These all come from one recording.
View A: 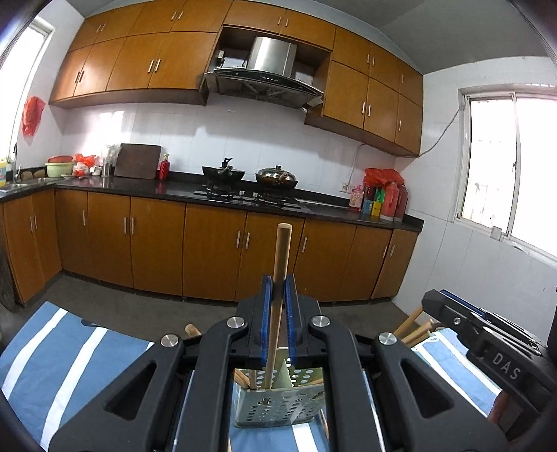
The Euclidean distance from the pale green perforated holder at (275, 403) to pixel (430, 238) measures 1.95 metres.
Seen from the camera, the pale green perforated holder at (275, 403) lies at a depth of 0.20 metres.
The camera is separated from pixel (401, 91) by 1.51 metres.
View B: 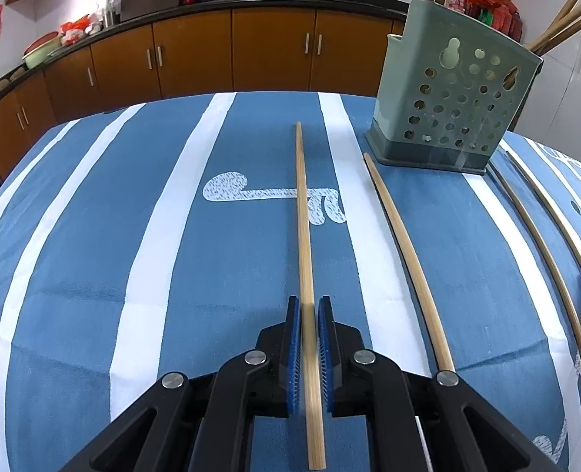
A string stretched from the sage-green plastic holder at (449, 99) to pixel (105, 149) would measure 0.33 metres.
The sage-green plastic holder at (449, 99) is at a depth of 0.16 metres.
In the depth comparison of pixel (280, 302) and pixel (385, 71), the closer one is pixel (280, 302).
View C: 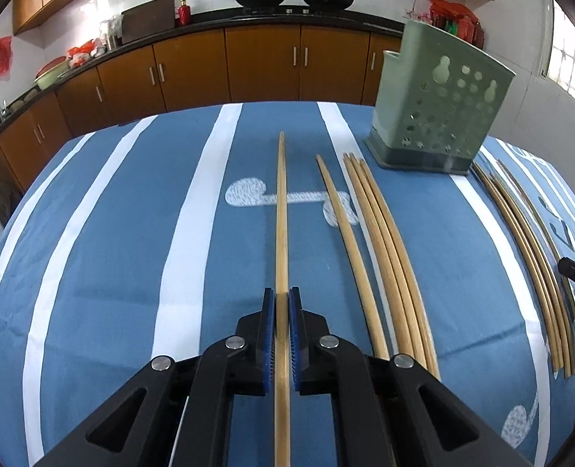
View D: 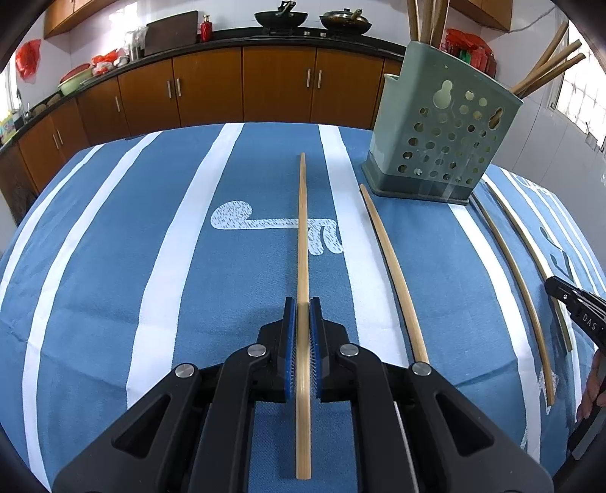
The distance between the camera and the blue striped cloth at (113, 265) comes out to 0.14 metres.
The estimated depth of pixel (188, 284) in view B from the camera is 0.14 metres.
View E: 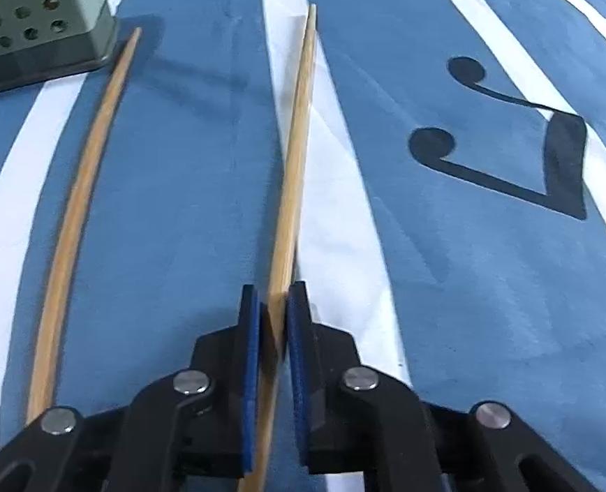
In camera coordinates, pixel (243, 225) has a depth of 0.15 metres.
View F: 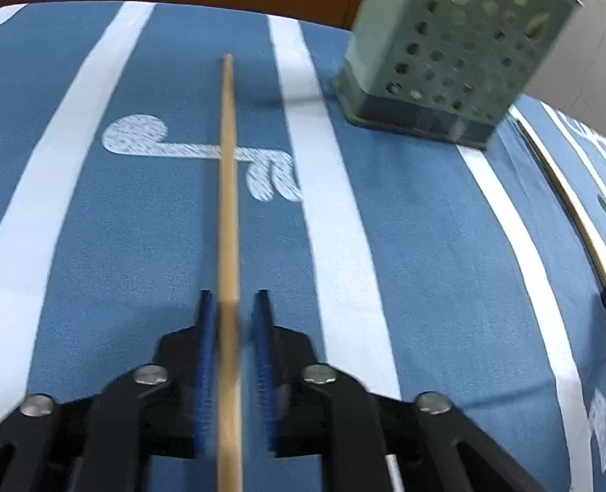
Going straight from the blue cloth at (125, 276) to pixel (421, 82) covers 0.20 metres.
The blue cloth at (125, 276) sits 0.13 metres from the camera.
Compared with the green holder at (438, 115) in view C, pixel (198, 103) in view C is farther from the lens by 0.97 metres.
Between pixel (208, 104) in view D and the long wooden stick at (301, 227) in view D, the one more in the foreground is the long wooden stick at (301, 227) in view D.
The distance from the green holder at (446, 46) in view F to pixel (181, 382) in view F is 0.21 metres.
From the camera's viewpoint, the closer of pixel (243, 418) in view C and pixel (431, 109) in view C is pixel (243, 418) in view C.
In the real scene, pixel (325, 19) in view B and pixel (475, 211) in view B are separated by 1.23 metres, point to point.
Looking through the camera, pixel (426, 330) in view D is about 0.13 metres away.
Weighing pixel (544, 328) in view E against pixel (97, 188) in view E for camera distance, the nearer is pixel (544, 328) in view E.
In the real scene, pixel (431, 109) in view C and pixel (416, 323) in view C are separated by 0.17 metres, point to point.
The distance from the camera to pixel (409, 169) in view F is 0.22 metres.
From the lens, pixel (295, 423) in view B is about 0.10 metres away.
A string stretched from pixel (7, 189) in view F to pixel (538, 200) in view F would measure 0.35 metres.
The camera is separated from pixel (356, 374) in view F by 0.13 metres.
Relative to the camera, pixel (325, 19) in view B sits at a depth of 0.93 metres.
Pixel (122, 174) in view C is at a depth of 0.21 metres.
